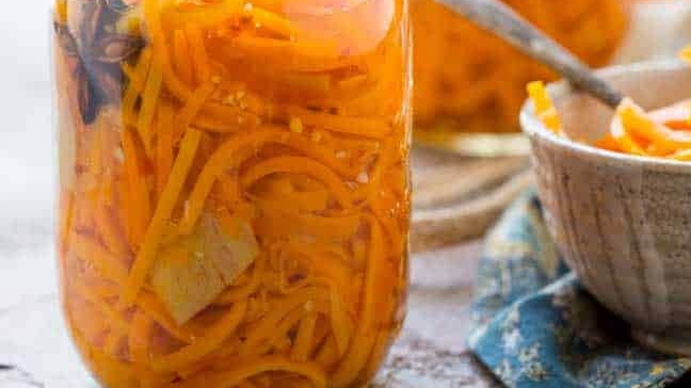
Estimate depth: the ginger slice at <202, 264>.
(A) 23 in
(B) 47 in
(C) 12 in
A

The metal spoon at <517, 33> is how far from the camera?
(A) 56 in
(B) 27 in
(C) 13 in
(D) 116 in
B

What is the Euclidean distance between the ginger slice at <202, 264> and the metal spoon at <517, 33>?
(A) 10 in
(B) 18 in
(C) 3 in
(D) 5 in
D

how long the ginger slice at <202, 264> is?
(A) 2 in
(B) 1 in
B

